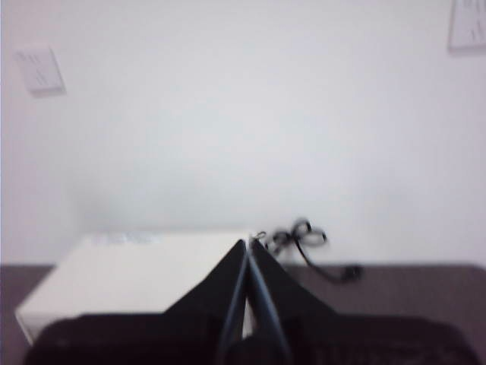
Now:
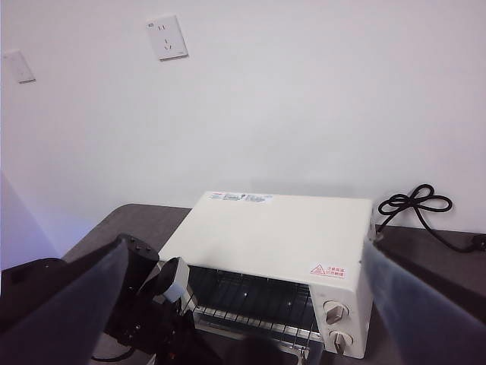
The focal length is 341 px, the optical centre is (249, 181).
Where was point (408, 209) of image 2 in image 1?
[291, 247]
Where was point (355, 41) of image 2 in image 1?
[235, 88]
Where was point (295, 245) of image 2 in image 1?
[181, 284]
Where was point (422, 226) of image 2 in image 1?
[305, 264]
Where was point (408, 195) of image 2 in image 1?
[290, 231]
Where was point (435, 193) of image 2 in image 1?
[312, 228]
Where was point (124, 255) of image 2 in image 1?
on the gripper
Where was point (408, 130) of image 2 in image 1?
[285, 170]
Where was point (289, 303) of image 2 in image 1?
hidden
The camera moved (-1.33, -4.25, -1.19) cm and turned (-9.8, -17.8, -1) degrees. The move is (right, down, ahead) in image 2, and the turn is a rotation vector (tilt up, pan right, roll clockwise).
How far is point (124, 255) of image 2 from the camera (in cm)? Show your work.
Same point in image 1: it moves with the camera, so can't triangulate
Depth ≈ 12.4 cm
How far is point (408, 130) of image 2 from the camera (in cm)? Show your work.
Same point in image 1: (285, 170)
Lens distortion: small
Without the rotation = (285, 170) rotated by (9.8, 17.8, 1) degrees = (403, 108)
Disparity in y = 108 − 130 = -22 px
Pixels from centre = 108 − 181 = -73 px
Depth = (focal length × move down − pixels from centre × move ahead) / disparity = (341 × (-4.25) − (-73) × (-1.19)) / (-22) = (-1449.25 − 86.87) / (-22) = -1536.12 / (-22) = 69.8 cm
